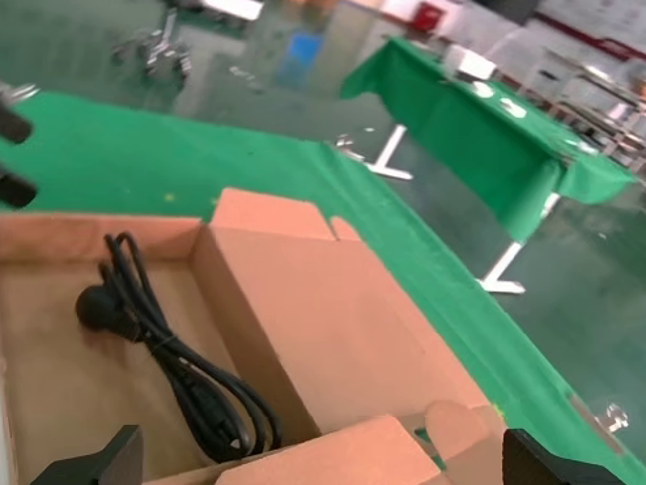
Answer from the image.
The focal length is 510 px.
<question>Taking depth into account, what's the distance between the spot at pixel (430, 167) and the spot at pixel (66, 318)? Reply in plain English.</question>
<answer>Close to 3.39 m.</answer>
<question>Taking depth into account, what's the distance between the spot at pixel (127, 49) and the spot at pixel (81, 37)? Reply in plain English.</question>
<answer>Close to 0.27 m.</answer>
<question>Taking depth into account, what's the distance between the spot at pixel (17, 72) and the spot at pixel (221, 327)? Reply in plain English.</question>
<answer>Close to 2.53 m.</answer>
